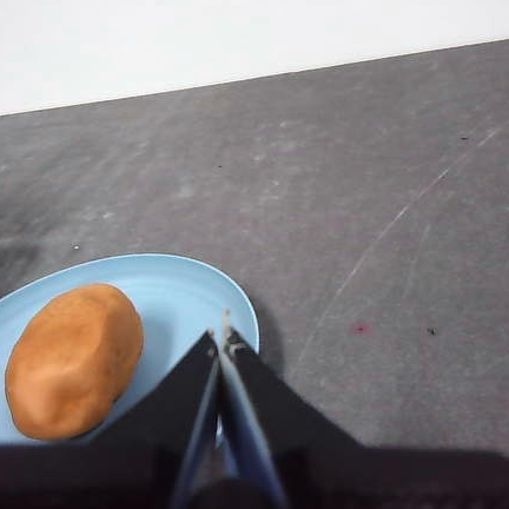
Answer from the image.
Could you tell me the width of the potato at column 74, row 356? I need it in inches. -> I'd say 2.3 inches.
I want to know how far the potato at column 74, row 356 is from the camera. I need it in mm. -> It's about 248 millimetres away.
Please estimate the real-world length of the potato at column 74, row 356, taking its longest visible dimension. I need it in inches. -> It comes to about 3.3 inches.
